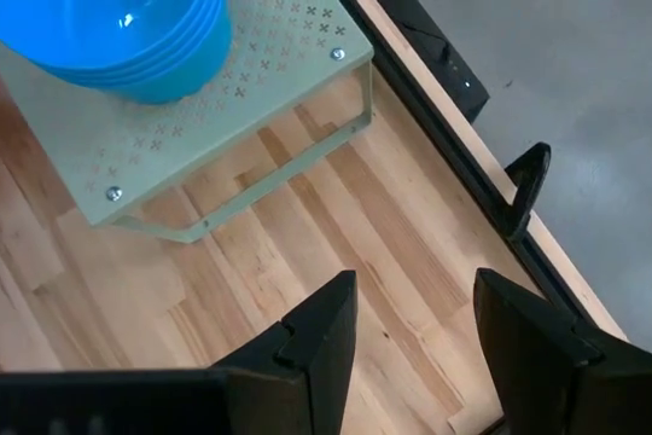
quick check: the blue bowl at <79, 34> left or right of the tool tip
left
tell me up or down in the wrist image to point at the blue bowl at <79, 34>
up
camera to the blue bowl at <79, 34> distance pls
Give it in millimeters. A rough figure will do. Just the number.
231
